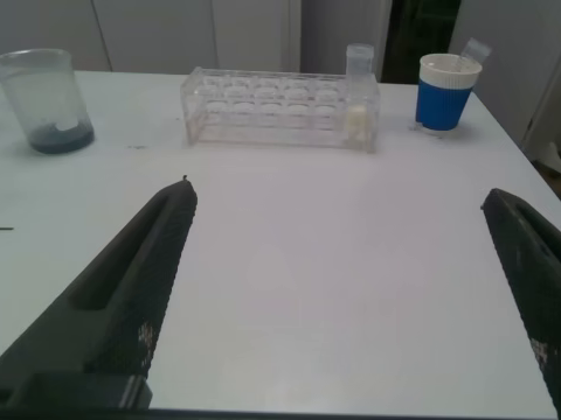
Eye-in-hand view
Is the surface at 40,105 in excess of 100 cm from the lens? True or false?
Answer:
false
Next: the surface at 133,70 or the surface at 42,97, which is closer to the camera?
Answer:
the surface at 42,97
From where this photo was taken, how far away is the surface at 70,328, in centimeters?
Answer:
about 7.3 cm
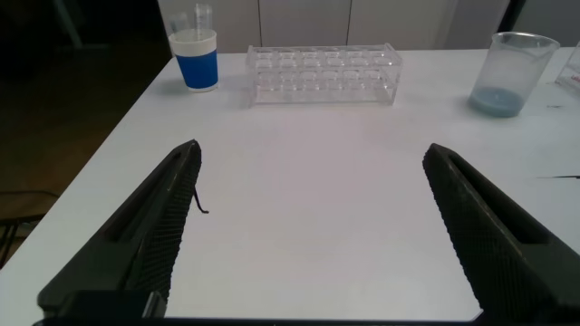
Is the surface at 251,132 in excess of 20 cm from the lens? True or false?
Answer:
true
Next: the surface at 72,86 or the surface at 497,186, which is closer to the camera?
Answer:
the surface at 497,186
From where this photo was taken, how far away is the surface at 413,128, in centimeters?
Answer:
about 42.8 cm
